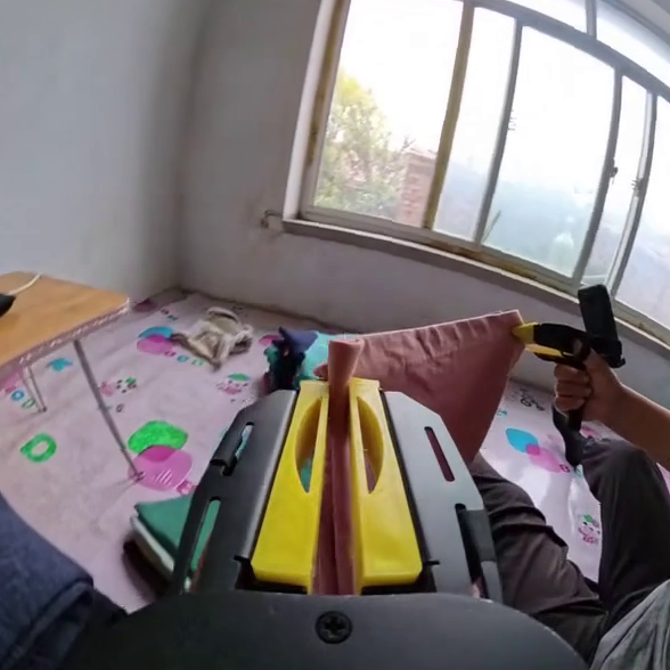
How far does pixel (501, 250) lie from the point of view of this shot?
1: 8 ft 2: 4 ft 3: 5 ft
3

Of pixel (524, 367) and pixel (554, 580), which has the smaller depth?
1: pixel (554, 580) 2: pixel (524, 367)
1

In three-dimensional space, how far apart are pixel (327, 307) and pixel (501, 250)?
1: 1 ft 2: 7 ft 3: 3 ft 4: 2 ft
3

Range to pixel (343, 230)?
1: 9 ft 2: 5 ft
2

Let me know the depth of pixel (70, 474).
1: 2 ft 2: 8 ft 3: 4 ft
1

Pixel (233, 264) — depth?
1: 3 ft 2: 4 ft 3: 2 ft 4: 6 ft
4

How far away from the viewer does pixel (327, 307) sit?
1: 4 ft 2: 6 ft 3: 8 ft
2

